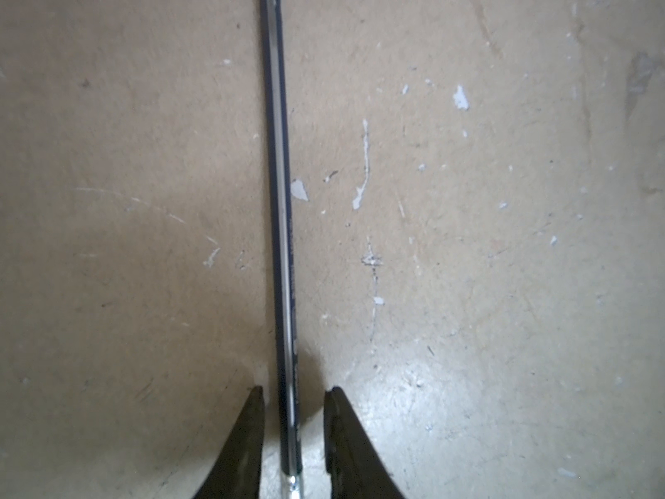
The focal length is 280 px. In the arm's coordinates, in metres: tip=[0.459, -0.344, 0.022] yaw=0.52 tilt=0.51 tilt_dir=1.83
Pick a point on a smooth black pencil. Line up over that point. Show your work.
Smooth black pencil: pixel (282, 216)
Where the gripper would land: (296, 402)
Gap right in the picture ≈ -0.005 m
Gap up in the picture ≈ 0.060 m
Picture right, in the arm's axes = (cos(yaw), sin(yaw)) = (cos(0.52), sin(0.52)) = (0.868, 0.497)
Picture up, in the arm's axes = (-sin(yaw), cos(yaw)) = (-0.497, 0.868)
Move = gap right * picture right + gap up * picture up = -0.005 * (0.868, 0.497) + 0.060 * (-0.497, 0.868) = (-0.034, 0.050) m
Target = tip + move = (0.459, -0.344) + (-0.034, 0.050) = (0.425, -0.294) m
Length of the move = sqrt((-0.034)^2 + 0.050^2) = 0.060 m
Lined up to begin with (within 0.02 m)? 0.060 >= 0.02, so no
